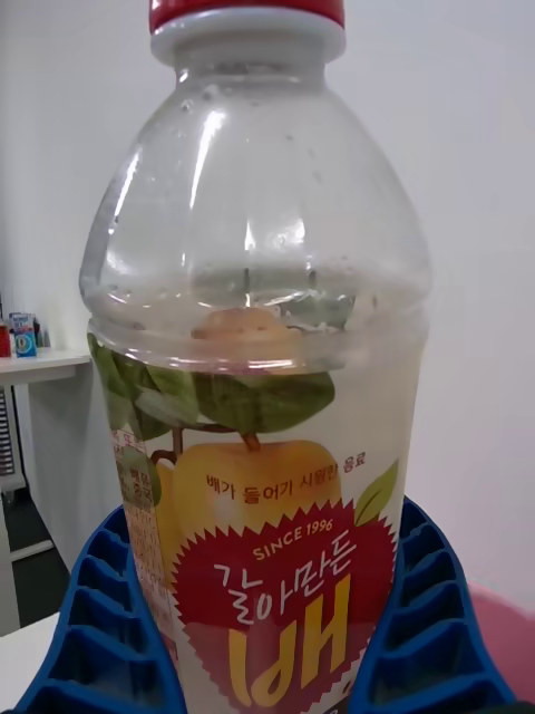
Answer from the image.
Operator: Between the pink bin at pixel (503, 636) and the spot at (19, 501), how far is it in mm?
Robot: 3034 millimeters or so.
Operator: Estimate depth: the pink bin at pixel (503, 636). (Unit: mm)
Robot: Somewhere near 279 millimeters.
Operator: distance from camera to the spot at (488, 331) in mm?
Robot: 354 millimeters or so.
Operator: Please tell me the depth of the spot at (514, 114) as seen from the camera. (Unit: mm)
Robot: Its depth is about 319 millimeters.
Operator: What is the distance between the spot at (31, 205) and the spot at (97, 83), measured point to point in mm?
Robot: Close to 722 millimeters.
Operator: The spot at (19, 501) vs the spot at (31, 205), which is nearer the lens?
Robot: The spot at (31, 205) is nearer the lens.
